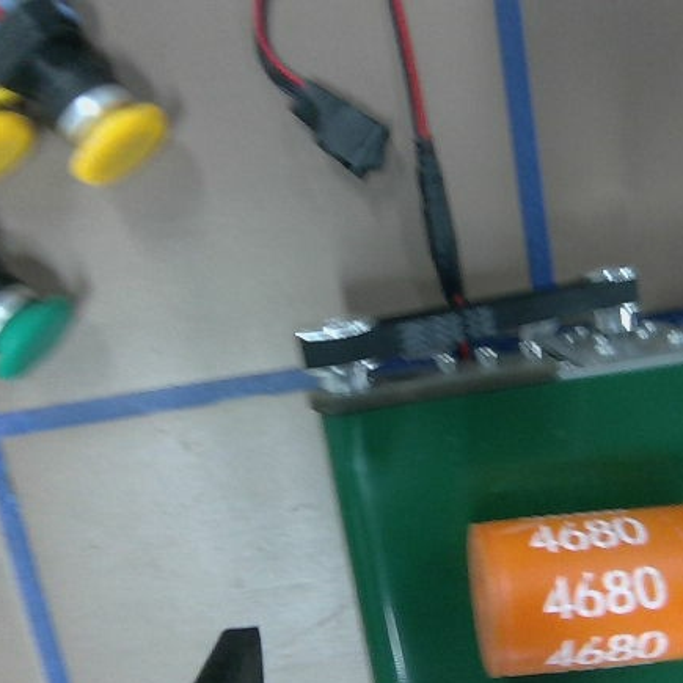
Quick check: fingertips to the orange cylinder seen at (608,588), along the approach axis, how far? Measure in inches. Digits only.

2.1

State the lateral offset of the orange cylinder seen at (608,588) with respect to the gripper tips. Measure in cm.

right 4.2

